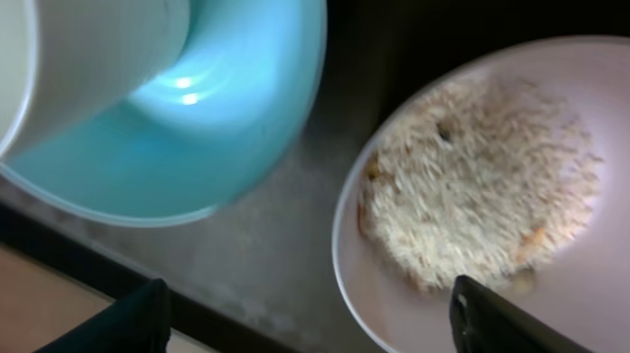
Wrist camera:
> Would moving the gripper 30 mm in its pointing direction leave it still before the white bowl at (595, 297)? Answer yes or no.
Yes.
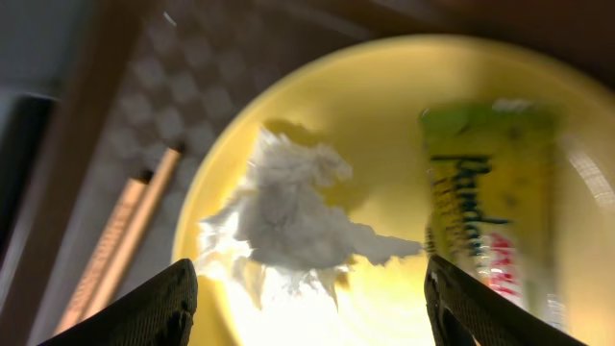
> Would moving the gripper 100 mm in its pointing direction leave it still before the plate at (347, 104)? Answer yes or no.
No.
